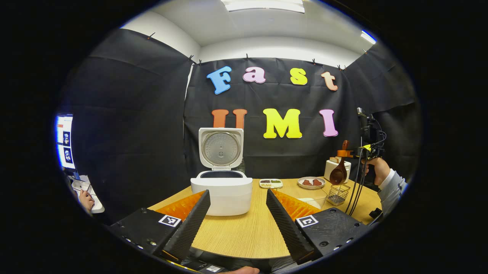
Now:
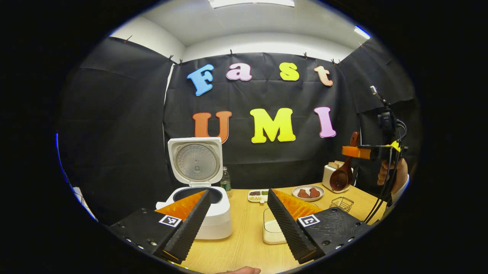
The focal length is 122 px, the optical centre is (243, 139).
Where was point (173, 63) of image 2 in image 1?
[193, 62]
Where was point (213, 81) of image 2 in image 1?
[231, 82]
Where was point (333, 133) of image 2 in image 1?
[335, 133]
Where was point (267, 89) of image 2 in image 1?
[279, 91]
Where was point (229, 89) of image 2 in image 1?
[245, 89]
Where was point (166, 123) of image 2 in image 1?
[186, 117]
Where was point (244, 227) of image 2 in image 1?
[259, 205]
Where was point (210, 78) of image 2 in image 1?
[228, 79]
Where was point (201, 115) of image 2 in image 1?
[219, 111]
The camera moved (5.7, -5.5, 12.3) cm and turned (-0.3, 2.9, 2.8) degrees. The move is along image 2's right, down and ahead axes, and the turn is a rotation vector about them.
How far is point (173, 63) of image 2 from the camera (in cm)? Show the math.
Match in image 1: (193, 62)
Lens distortion: too large to triangulate
Depth ≈ 87.3 cm
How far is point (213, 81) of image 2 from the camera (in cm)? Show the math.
Match in image 1: (231, 82)
Lens distortion: too large to triangulate
Depth ≈ 92.9 cm
